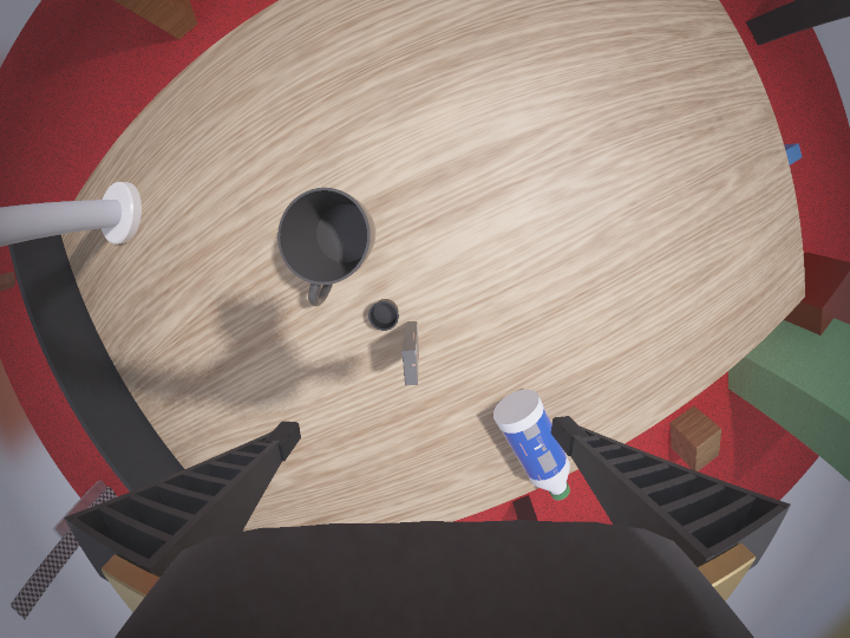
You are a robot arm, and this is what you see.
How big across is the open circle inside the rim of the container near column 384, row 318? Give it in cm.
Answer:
3
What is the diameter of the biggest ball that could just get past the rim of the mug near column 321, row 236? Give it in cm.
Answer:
8
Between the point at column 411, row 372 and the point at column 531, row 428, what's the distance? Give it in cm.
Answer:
16
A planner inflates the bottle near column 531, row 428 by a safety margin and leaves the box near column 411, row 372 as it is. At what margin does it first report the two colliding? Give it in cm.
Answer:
12
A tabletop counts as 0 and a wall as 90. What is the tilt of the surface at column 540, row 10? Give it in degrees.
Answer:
0
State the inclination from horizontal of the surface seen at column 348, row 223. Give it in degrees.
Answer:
0
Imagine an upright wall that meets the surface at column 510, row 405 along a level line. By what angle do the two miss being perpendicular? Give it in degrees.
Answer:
90
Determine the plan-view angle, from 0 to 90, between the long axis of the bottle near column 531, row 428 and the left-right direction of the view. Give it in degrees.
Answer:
60
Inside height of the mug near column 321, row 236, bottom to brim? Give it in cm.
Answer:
8
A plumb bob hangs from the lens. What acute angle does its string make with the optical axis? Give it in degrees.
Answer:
16
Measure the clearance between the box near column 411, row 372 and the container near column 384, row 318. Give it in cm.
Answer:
1
